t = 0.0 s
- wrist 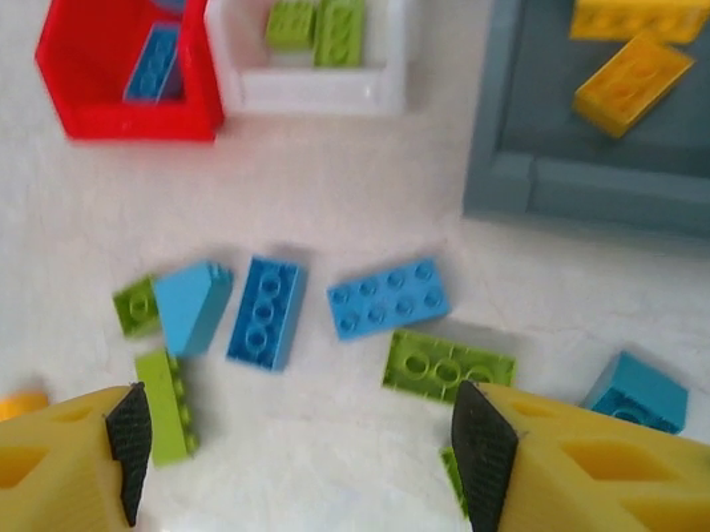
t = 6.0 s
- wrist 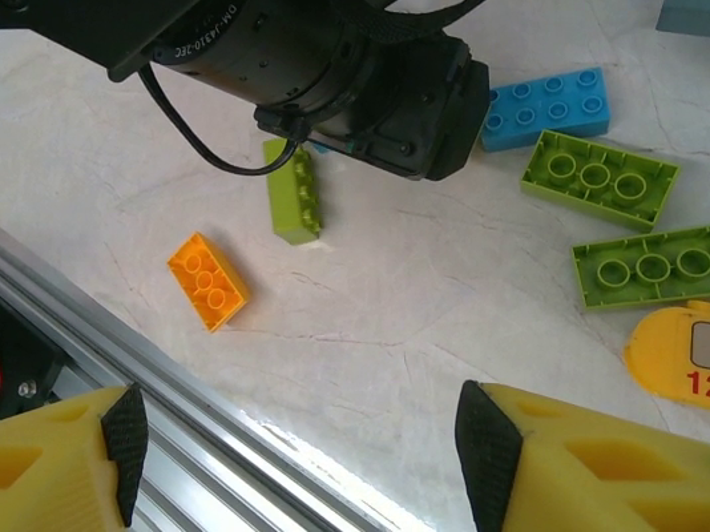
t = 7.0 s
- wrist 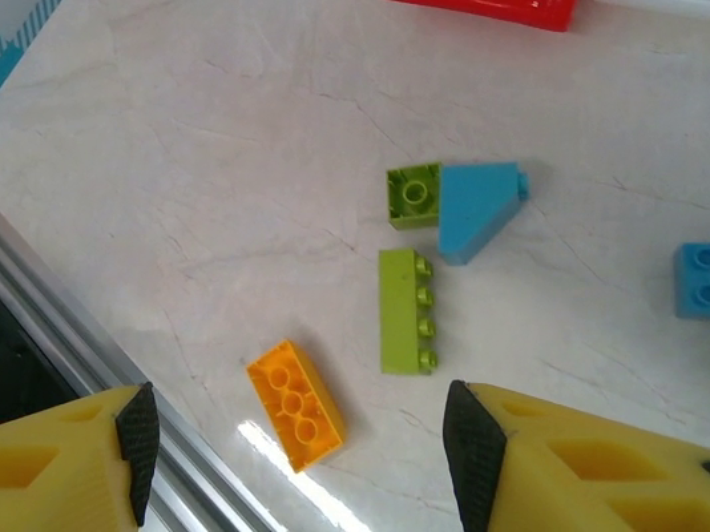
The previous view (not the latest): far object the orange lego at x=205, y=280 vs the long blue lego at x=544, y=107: the orange lego
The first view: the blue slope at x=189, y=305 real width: 1.7 inches
